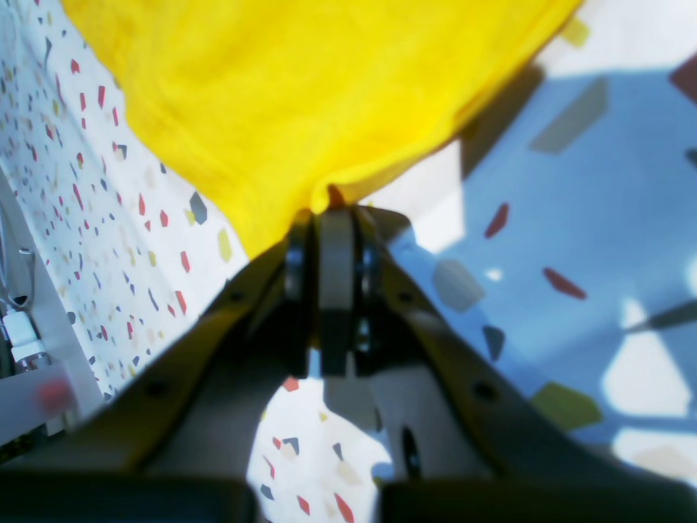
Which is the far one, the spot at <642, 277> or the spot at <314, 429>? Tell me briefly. The spot at <314, 429> is the farther one.
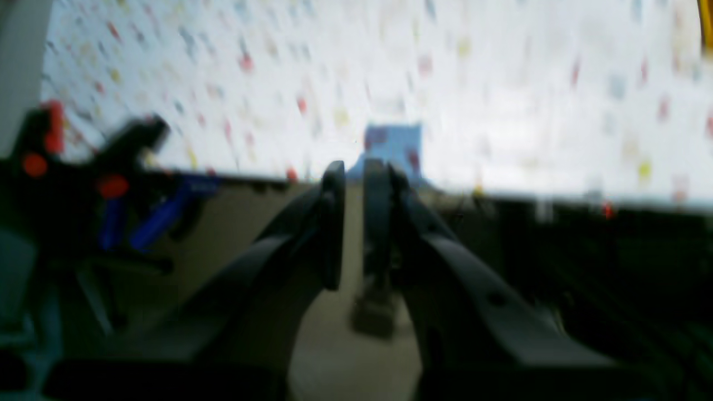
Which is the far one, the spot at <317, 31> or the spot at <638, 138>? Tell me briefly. The spot at <317, 31> is the farther one.
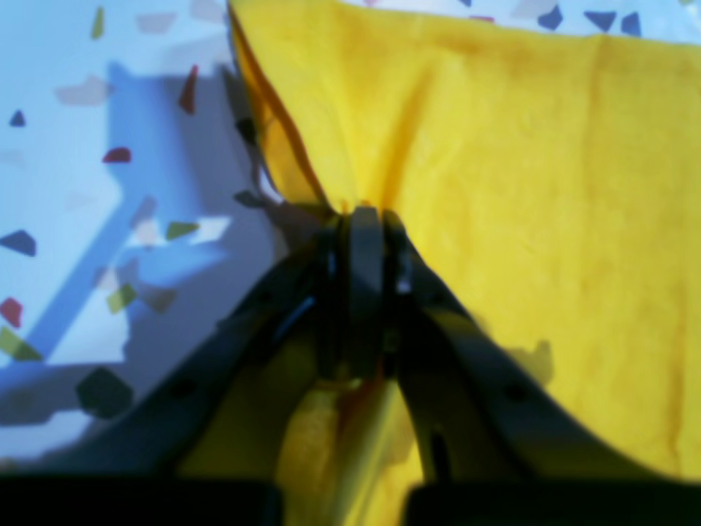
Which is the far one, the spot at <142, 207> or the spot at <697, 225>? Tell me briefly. The spot at <697, 225> is the farther one.
